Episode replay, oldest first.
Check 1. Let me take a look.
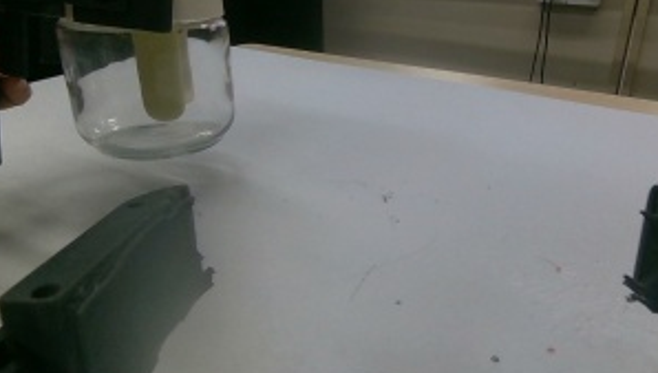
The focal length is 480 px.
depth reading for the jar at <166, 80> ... 10 in.
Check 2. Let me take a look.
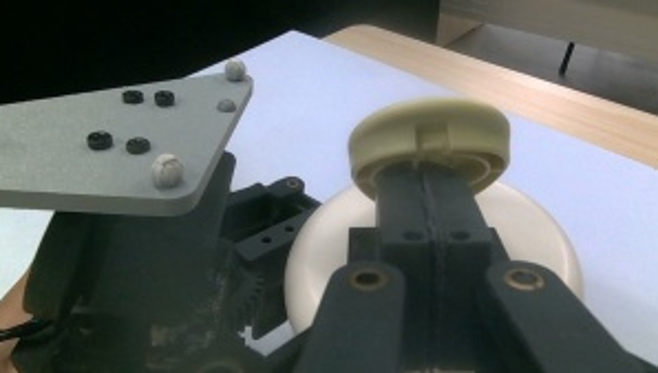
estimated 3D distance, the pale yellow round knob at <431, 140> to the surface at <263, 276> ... 3 in.
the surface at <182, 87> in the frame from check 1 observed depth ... 10 in.
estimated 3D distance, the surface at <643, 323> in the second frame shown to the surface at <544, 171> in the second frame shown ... 5 in.
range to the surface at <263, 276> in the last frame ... 6 in.
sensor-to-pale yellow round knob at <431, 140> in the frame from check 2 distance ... 4 in.
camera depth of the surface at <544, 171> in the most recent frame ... 12 in.
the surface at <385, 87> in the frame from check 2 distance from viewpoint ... 17 in.
